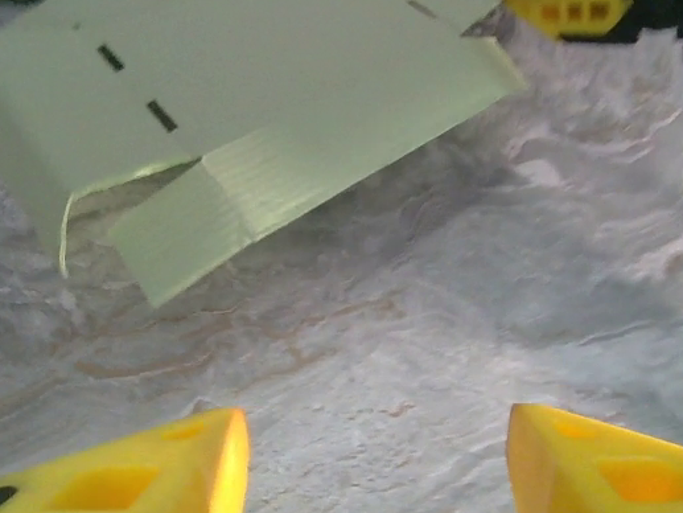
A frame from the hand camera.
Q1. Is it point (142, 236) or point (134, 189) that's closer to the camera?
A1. Point (142, 236)

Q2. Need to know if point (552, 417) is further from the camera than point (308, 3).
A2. No

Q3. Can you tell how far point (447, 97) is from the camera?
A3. Approximately 0.22 m

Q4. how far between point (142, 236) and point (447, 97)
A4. Approximately 0.14 m

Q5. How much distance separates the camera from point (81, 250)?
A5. Approximately 0.23 m

